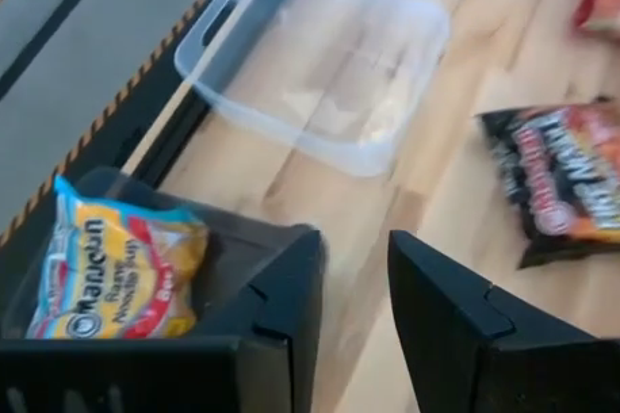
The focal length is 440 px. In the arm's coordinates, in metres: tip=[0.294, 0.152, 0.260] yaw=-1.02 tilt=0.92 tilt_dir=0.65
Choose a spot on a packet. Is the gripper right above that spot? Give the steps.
Packet: pixel (126, 251)
Where the gripper would land: (373, 383)
Offset right in the picture ≈ -0.163 m
Offset up in the picture ≈ 0.075 m
Picture right, in the arm's axes = (cos(yaw), sin(yaw)) = (cos(-1.02), sin(-1.02)) = (0.523, -0.852)
Picture up, in the arm's axes = (-sin(yaw), cos(yaw)) = (0.852, 0.523)
Move = offset right · picture right + offset up · picture up = -0.163 · (0.523, -0.852) + 0.075 · (0.852, 0.523) = (-0.021, 0.178) m
Goal = tip + move = (0.294, 0.152) + (-0.021, 0.178) = (0.273, 0.330) m
Length of the move = √((-0.021)² + 0.178²) = 0.179 m
Lined up (within 0.02 m)? 0.179 ≥ 0.02, so no
